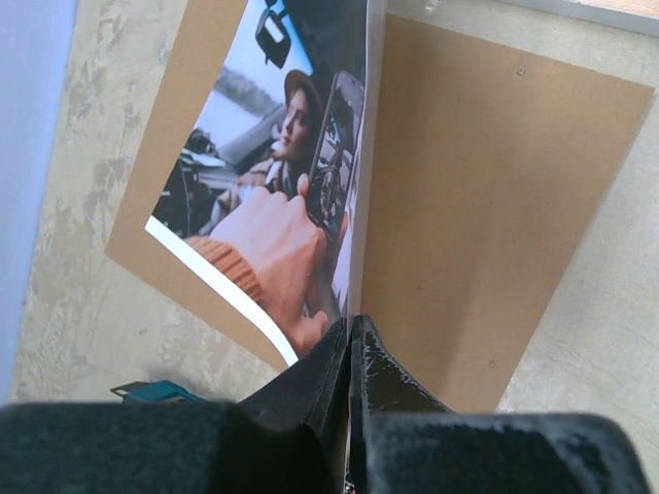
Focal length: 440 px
In this picture, how far from the camera is point (626,203)? (in cm) A rough figure will do. Use a full sentence.
Seen from the camera, point (626,203) lies at a depth of 27 cm.
Distance of point (125,292) from the lens? (in cm) A rough figure will do. Use a full sentence.
Seen from the camera, point (125,292) lies at a depth of 47 cm.
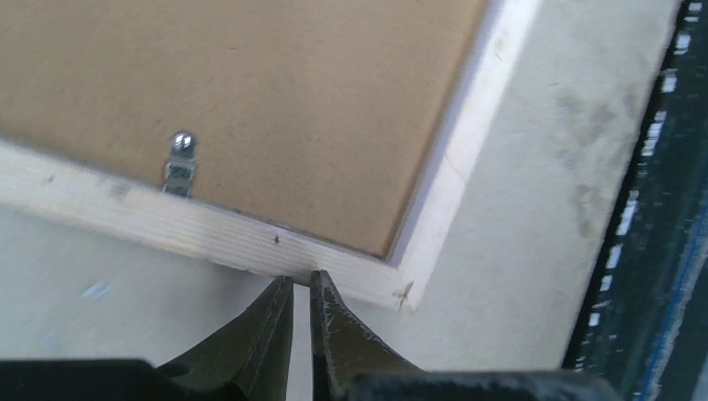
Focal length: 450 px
In this picture, how far from the camera is point (265,100)? (in cm) A rough figure will do. Use a full sentence.
Seen from the camera, point (265,100) lies at a depth of 15 cm.
Distance of point (13,300) from the lens? (in cm) A rough figure will do. Use a full sentence.
Seen from the camera, point (13,300) lies at a depth of 12 cm.
